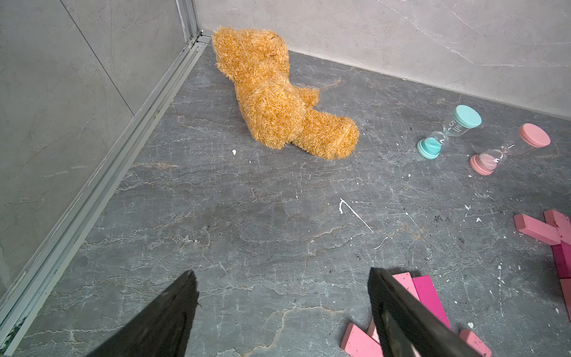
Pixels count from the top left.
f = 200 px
[request] At what distance from the camera does the spot at pixel (380, 231) appear? Round it. Reply in plain English.
[reply] It's about 0.32m away.
[request] At what distance from the camera does the spot at pixel (422, 262) appear? Round it. Reply in plain English.
[reply] It's about 0.30m away.
[request] At what distance from the camera does the spot at pixel (167, 271) appear? Round it. Reply in plain English.
[reply] It's about 0.26m away.
[request] At what distance from the camera does the spot at pixel (461, 23) appear? Round it. Reply in plain English.
[reply] It's about 0.43m away.
